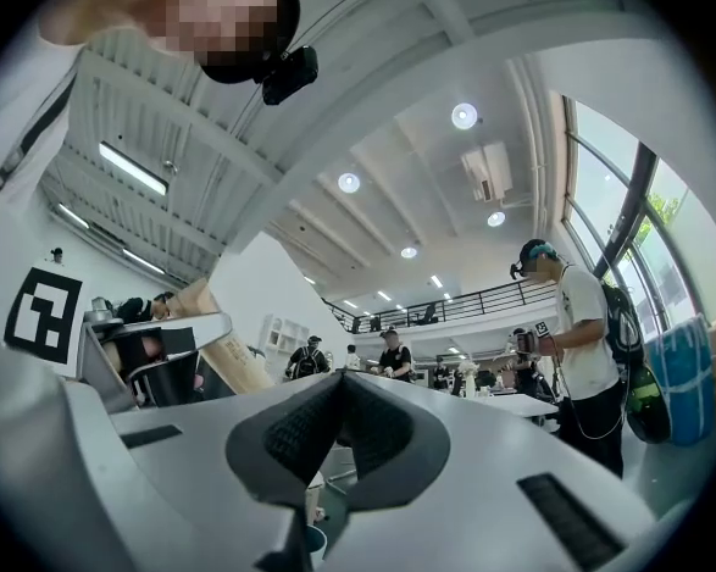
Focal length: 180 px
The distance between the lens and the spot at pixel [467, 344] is 209.7 inches.
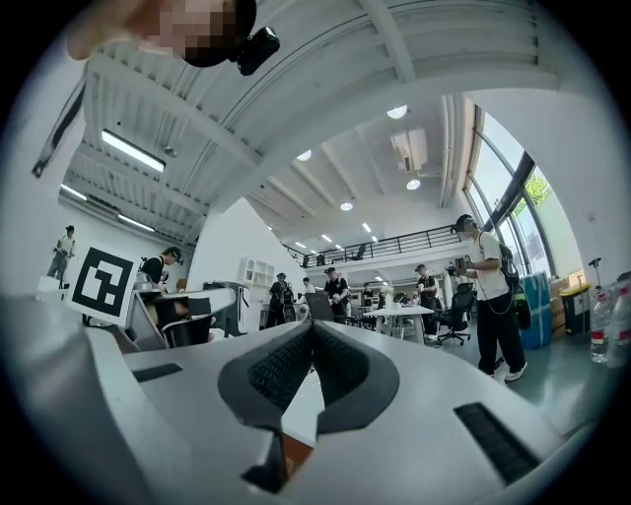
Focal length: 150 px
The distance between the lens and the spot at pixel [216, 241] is 107.1 inches.
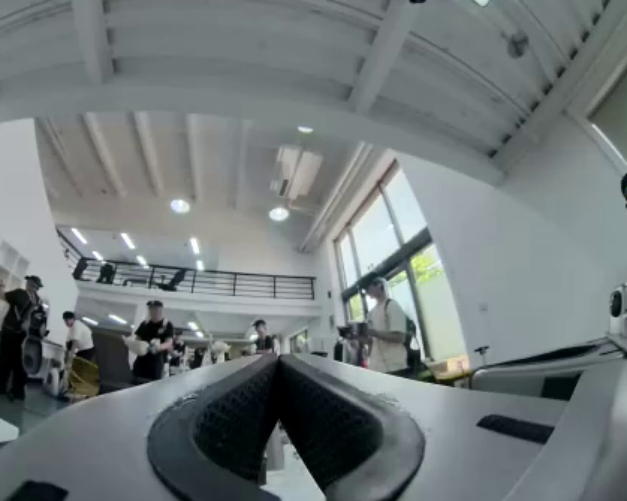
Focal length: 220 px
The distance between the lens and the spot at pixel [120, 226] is 197.7 inches.
